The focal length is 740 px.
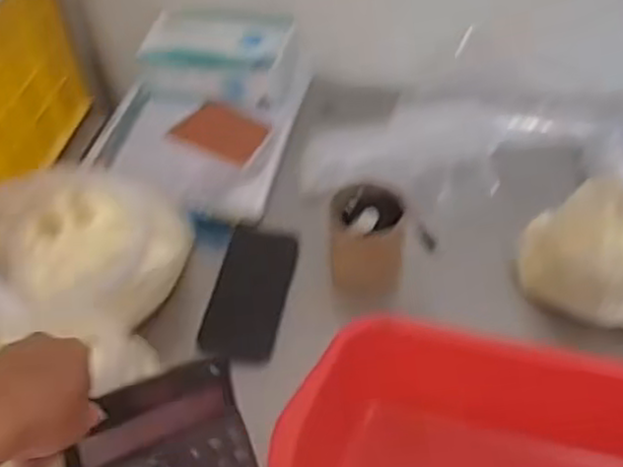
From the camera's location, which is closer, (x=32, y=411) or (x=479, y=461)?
(x=32, y=411)

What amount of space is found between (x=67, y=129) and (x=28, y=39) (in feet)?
0.479

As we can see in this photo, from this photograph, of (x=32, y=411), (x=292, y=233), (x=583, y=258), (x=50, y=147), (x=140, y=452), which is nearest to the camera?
(x=32, y=411)

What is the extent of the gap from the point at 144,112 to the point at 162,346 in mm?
425

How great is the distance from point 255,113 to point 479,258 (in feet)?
1.192

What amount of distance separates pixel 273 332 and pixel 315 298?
2.55 inches

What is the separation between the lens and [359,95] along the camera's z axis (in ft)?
3.231

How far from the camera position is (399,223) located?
2.589 feet

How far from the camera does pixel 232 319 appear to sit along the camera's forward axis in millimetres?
800

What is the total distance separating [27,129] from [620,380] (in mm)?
842

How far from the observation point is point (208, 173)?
3.031 feet

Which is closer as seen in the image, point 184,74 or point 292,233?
point 292,233

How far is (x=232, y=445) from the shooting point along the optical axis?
22.92 inches

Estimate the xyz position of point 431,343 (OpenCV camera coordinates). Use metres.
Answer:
(0.096, 0.088, 0.590)

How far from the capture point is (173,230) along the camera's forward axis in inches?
30.76

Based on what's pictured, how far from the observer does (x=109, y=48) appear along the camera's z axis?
3.619 ft

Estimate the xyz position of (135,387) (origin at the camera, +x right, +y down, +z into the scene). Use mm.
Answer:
(-127, 111, 533)

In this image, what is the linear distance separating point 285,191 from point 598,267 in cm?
38.4

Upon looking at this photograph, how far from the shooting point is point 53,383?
1.383ft

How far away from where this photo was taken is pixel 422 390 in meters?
0.585

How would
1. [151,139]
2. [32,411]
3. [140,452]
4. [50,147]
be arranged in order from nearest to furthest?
[32,411]
[140,452]
[151,139]
[50,147]

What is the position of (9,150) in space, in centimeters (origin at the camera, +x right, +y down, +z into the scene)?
(-41.0, -11.3, 100.6)

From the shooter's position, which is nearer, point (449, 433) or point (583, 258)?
point (449, 433)
